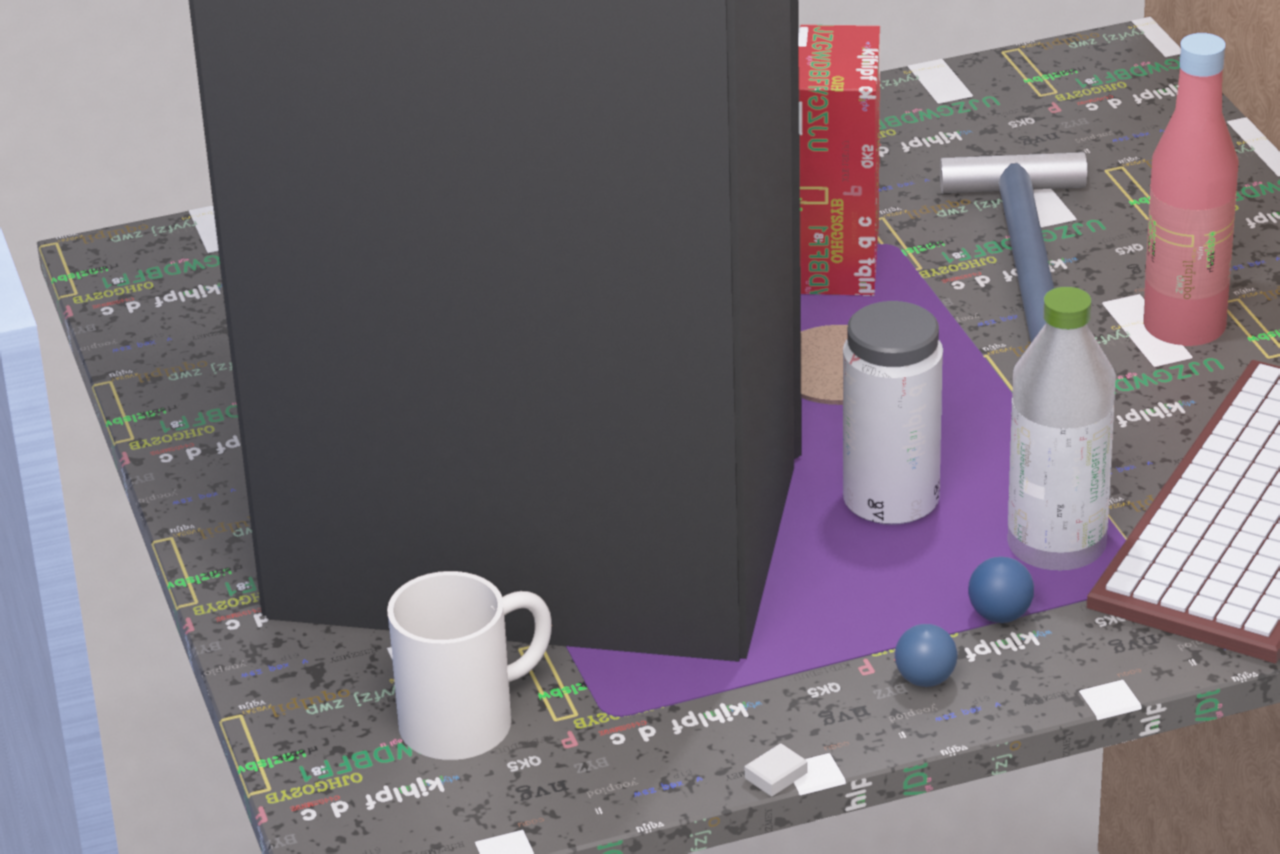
What's the camera's distance to the box @ (839, 158)? [meters]
2.58 metres
Which would the camera see as farther away: the bottle @ (1192, 206) or the surface at (10, 154)?
the surface at (10, 154)
What's the spatial distance between the box @ (839, 158) and the bottle @ (1192, 206)? [meters]
0.26 metres
Kindly provide the distance between the surface at (531, 545) and the surface at (47, 727). [meters]
0.35 metres
Need to know how much deeper the surface at (180, 669) is than the ball @ (1001, 589). [meters]
1.50 metres
Measure the ball @ (1001, 589) to the surface at (10, 154), straight line. [meters]
2.64 metres
